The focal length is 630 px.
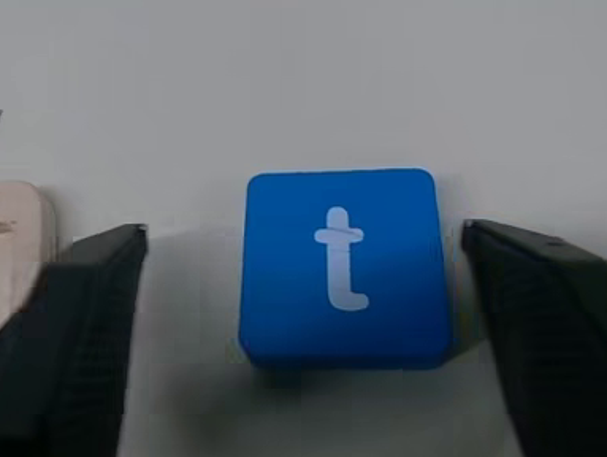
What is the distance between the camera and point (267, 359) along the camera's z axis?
0.09 m

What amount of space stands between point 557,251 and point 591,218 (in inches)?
1.28

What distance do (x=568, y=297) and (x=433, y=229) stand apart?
2.9 centimetres

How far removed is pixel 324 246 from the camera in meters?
0.10

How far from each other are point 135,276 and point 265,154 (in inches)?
1.55

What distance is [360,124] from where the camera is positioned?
0.406 ft

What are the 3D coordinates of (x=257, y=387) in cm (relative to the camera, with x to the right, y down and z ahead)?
(-0.8, 2.6, 10.4)

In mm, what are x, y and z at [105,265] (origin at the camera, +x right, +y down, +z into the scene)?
(-26, 5, 81)

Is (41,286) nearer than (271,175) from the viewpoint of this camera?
Yes

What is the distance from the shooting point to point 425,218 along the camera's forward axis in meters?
0.10

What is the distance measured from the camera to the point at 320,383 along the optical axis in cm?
10.5

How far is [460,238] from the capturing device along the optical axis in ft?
0.36

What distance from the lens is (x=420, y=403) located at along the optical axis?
0.339 feet

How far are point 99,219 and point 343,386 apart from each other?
5.5cm

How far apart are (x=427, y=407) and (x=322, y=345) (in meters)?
0.02

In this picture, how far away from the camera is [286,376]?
0.10 m

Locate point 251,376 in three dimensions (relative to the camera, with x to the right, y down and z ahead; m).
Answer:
(-0.009, 0.024, 0.105)

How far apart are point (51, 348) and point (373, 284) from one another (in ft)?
0.16

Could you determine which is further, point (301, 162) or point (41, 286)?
point (301, 162)

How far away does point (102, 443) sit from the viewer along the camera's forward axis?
7.4 centimetres
